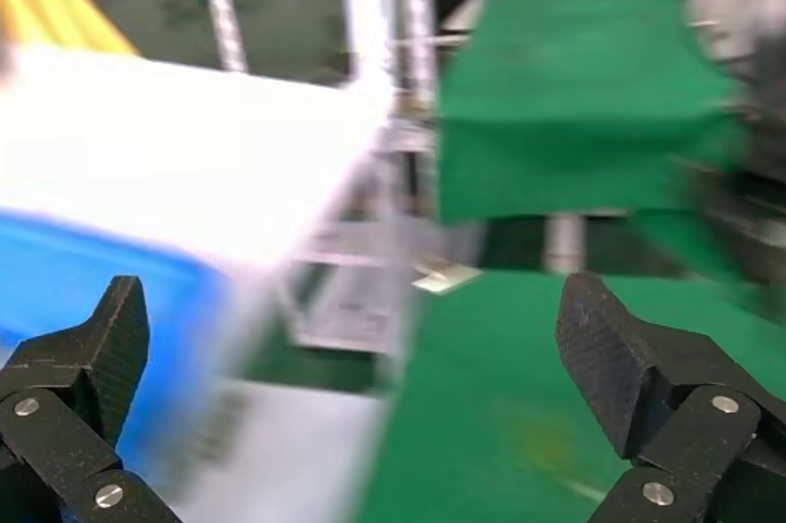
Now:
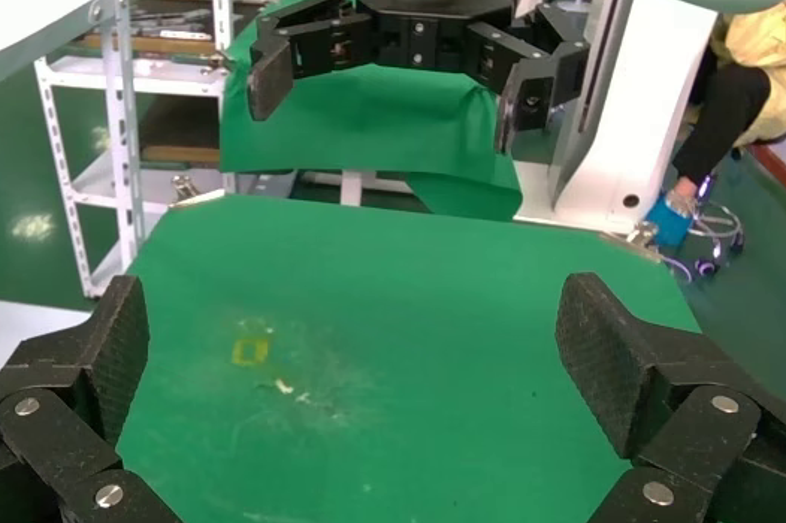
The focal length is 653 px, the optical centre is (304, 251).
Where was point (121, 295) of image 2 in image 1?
on the gripper
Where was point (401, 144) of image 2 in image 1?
[624, 181]
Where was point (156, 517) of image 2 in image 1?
on the gripper
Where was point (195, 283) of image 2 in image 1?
[474, 376]
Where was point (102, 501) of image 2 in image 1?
on the gripper
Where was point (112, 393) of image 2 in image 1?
on the gripper
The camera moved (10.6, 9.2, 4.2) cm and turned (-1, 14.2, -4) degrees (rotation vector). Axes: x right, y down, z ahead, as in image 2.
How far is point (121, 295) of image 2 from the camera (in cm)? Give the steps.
Match in image 1: it moves with the camera, so can't triangulate
Depth by eye ≈ 14.1 cm
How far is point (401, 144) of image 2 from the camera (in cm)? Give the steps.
Match in image 1: (624, 181)
Lens distortion: small
Corrected for the turn = (624, 181) rotated by (1, -14.2, 4) degrees = (446, 191)
Disparity in y = 191 − 144 = 47 px
Pixels from centre = 191 − 251 = -60 px
Depth = (focal length × move down − pixels from centre × move ahead) / disparity = (653 × 9.2 − (-60) × 4.2) / 47 = (6007.6 − (-252)) / 47 = 6259.6 / 47 = 133.2 cm
